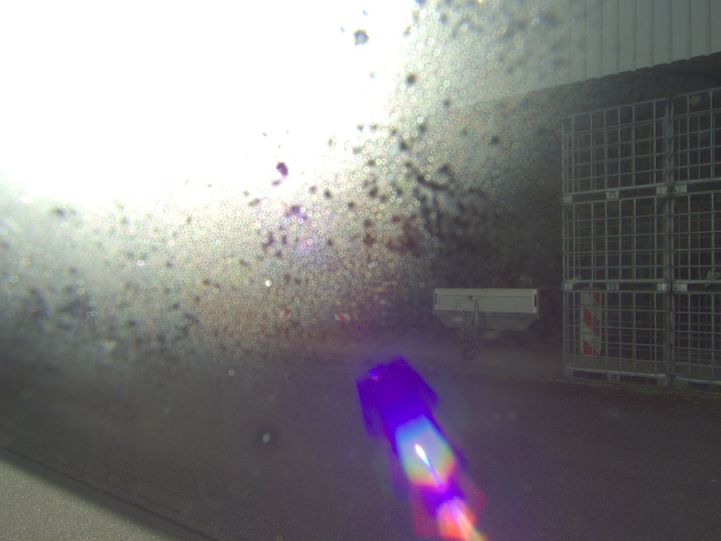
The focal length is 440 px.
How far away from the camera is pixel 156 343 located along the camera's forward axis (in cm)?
947

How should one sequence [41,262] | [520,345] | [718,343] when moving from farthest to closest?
[41,262] → [520,345] → [718,343]

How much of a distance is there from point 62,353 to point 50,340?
7.59ft

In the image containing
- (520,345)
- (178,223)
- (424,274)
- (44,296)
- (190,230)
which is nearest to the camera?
(520,345)

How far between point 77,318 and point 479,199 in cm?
1283

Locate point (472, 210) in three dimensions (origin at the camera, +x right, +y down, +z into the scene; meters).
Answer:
(4.99, -2.57, 20.28)

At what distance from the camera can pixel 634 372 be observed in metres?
6.05

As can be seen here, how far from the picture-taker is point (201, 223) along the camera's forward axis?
23.7 metres

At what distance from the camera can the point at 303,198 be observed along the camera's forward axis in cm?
1895

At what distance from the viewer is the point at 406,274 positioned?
38.3ft

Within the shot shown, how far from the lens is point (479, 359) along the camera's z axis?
7622 millimetres

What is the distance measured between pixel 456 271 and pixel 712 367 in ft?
36.1

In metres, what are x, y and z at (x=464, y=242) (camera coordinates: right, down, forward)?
(4.90, -1.28, 21.46)

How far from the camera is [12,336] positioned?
10699 millimetres

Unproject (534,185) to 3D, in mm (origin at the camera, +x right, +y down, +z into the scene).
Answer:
(6237, -2917, 16453)

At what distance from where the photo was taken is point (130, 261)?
822 inches

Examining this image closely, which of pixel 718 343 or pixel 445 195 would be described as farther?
pixel 445 195

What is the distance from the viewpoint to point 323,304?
30.8 feet

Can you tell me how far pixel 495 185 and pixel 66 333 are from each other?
14483 mm

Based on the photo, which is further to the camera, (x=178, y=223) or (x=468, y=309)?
(x=178, y=223)

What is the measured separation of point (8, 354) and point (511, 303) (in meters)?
9.60

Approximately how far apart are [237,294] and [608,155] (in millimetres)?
8110

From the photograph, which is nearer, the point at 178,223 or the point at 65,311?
the point at 65,311
